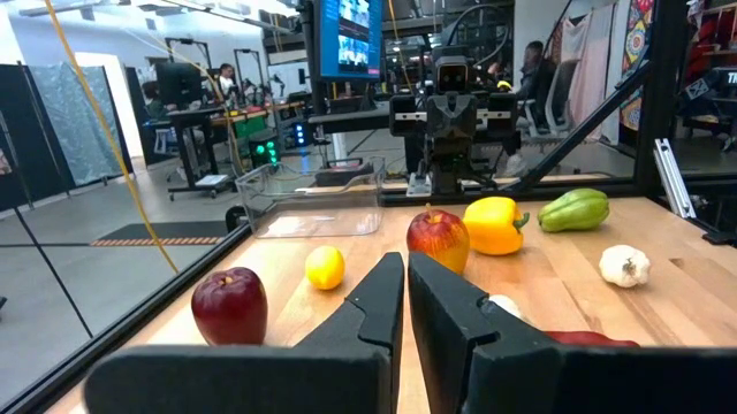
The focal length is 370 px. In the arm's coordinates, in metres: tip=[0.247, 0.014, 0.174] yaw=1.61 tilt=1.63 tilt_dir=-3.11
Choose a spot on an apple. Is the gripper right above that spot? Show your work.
Apple: at (228, 298)
Where the gripper would land: below the picture
Offset right in the picture ≈ -0.154 m
Offset up in the picture ≈ 0.205 m
Picture right, in the arm's axes = (cos(yaw), sin(yaw)) = (cos(1.61), sin(1.61)) = (-0.039, 0.999)
Picture up, in the arm's axes = (-sin(yaw), cos(yaw)) = (-0.999, -0.039)
Move = offset right · picture right + offset up · picture up = -0.154 · (-0.039, 0.999) + 0.205 · (-0.999, -0.039) = (-0.199, -0.162) m
Target = tip + move = (0.247, 0.014) + (-0.199, -0.162) = (0.048, -0.148) m
Length of the move = √((-0.199)² + (-0.162)²) = 0.257 m
Lined up (within 0.02 m)? 0.257 ≥ 0.02, so no
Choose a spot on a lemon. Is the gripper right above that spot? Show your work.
Lemon: at (324, 265)
Where the gripper would land: below the picture
Offset right in the picture ≈ -0.084 m
Offset up in the picture ≈ 0.327 m
Picture right, in the arm's axes = (cos(yaw), sin(yaw)) = (cos(1.61), sin(1.61)) = (-0.039, 0.999)
Picture up, in the arm's axes = (-sin(yaw), cos(yaw)) = (-0.999, -0.039)
Move = offset right · picture right + offset up · picture up = -0.084 · (-0.039, 0.999) + 0.327 · (-0.999, -0.039) = (-0.323, -0.097) m
Target = tip + move = (0.247, 0.014) + (-0.323, -0.097) = (-0.076, -0.083) m
Length of the move = √((-0.323)² + (-0.097)²) = 0.337 m
Lined up (within 0.02 m)? 0.337 ≥ 0.02, so no
